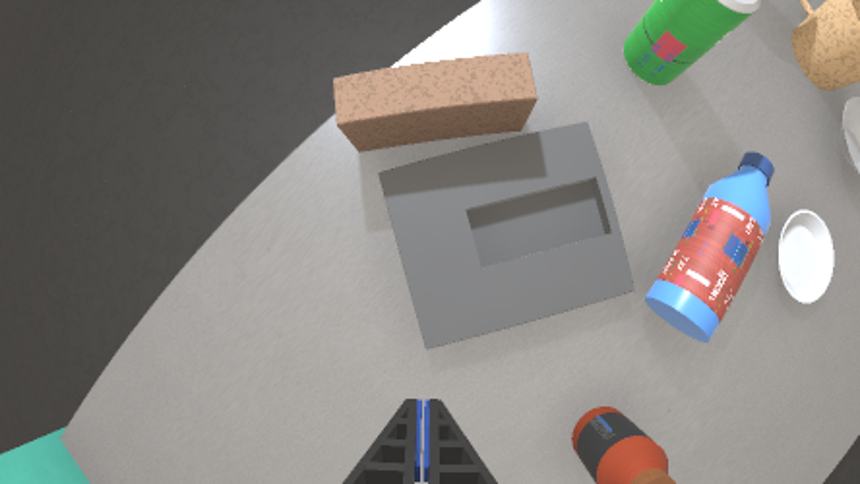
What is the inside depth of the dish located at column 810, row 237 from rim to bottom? 1.2 centimetres
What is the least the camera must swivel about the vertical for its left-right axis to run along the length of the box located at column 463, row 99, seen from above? 7°
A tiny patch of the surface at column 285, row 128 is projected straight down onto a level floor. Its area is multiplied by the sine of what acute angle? 90°
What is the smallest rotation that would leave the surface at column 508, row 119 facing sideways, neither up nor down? 0°
